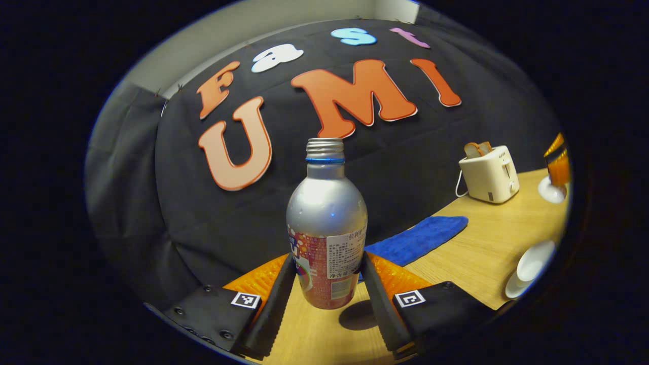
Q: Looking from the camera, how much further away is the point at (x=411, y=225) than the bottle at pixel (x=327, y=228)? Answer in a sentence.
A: The additional distance from the camera to the point at (x=411, y=225), beyond the bottle at pixel (x=327, y=228), is 38.0 centimeters.
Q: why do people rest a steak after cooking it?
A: so it keeps more of its juices
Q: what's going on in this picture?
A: a gripper is holding a silver metal bottle with a red and white label over a wooden table, with a toaster, a blue cloth and a black curtain covered in big letters behind it.
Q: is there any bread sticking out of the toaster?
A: yes, looks like it
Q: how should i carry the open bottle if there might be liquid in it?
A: keep it upright and move it slowly
